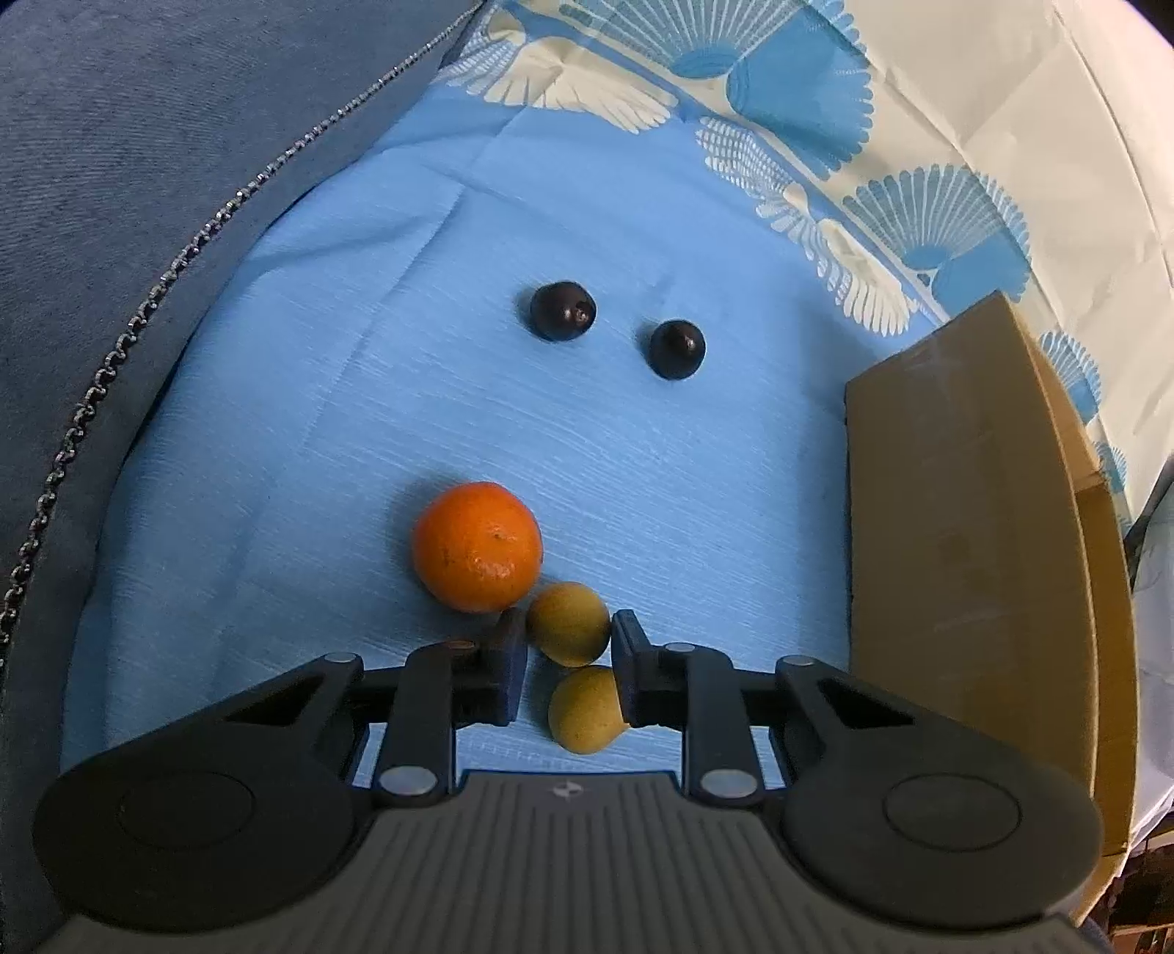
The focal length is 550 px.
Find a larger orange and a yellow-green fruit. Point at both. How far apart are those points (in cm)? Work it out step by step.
Larger orange: at (475, 541), depth ≈ 14.7 cm
Yellow-green fruit: at (569, 621), depth ≈ 14.5 cm
Difference across the image ≈ 3.3 cm
Depth difference = 14.7 - 14.5 = 0.2 cm
Total distance = √(difference across the image² + depth difference²) = √(3.3² + 0.2²) = 3.3 cm
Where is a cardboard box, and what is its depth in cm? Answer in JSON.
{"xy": [992, 610], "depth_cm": 18.5}
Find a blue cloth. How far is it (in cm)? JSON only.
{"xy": [365, 369], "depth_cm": 17.8}
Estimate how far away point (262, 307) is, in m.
0.160
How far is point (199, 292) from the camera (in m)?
0.143
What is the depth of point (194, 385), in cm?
13.7
